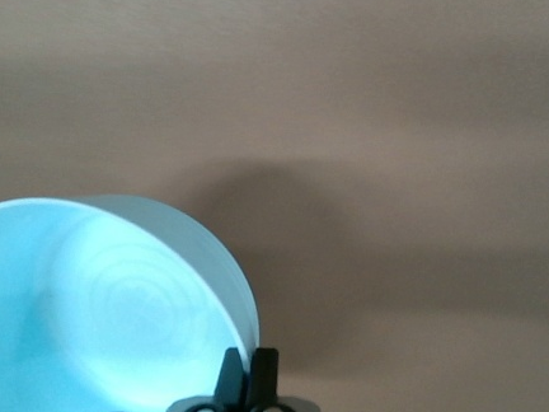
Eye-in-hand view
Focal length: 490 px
What's the camera depth reading for the spot at pixel 170,193, in inches? Leave out the unit.
Answer: 9.5
Nearer to camera: the spot at pixel 474,380, or the spot at pixel 427,132?
Answer: spot at pixel 427,132
What is the true 3D distance from the spot at pixel 474,380 to the spot at pixel 404,331, in inches? Leave out the unit.
Answer: 1.7
what is distance of the spot at pixel 432,219 to the camera
(in inches) Leave out the unit.
Answer: 8.6
At what distance from the camera does the spot at pixel 74,216 appear, in inches? Leave out the unit.
Answer: 7.2
Estimate how far from the lens the spot at pixel 170,285 is. (in inches) Leave out the unit.
Answer: 7.4
